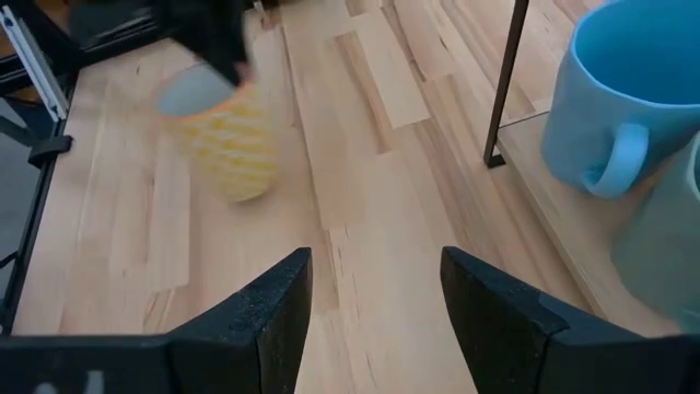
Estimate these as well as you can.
**Question:** Which way — left or right — should the gripper slide to line up with the light blue ceramic mug at column 623, row 120? Answer in JSON.
**Answer:** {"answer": "right"}

**Question:** Answer with one object name: which is farther from the gripper's fingertips, the handle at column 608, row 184 or the yellow-dotted mug at column 214, row 114? Answer in JSON.
**Answer:** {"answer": "yellow-dotted mug"}

**Question:** Given that the yellow-dotted mug at column 214, row 114 won't move, must the teal mug at column 654, row 256 go left or right to reach it? Answer in JSON.
**Answer:** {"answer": "left"}

**Question:** The yellow-dotted mug at column 214, row 114 remains still. In the picture, must the teal mug at column 654, row 256 travel down or up to get to it? Answer in JSON.
**Answer:** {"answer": "up"}

**Question:** Is the light blue ceramic mug at column 623, row 120 farther from the camera or closer to it than the yellow-dotted mug at column 214, row 114? Answer in JSON.
**Answer:** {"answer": "closer"}

**Question:** Would a 79mm advance along the gripper axis move the fingertips beyond the level of the teal mug at column 654, row 256? Answer in JSON.
**Answer:** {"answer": true}

